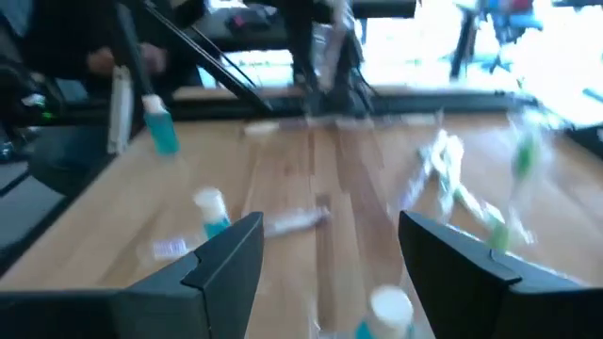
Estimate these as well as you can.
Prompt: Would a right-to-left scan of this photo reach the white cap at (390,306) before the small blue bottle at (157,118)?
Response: yes

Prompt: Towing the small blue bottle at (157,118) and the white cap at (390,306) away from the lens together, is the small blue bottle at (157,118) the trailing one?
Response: no

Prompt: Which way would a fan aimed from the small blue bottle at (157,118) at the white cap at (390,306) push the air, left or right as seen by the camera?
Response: right

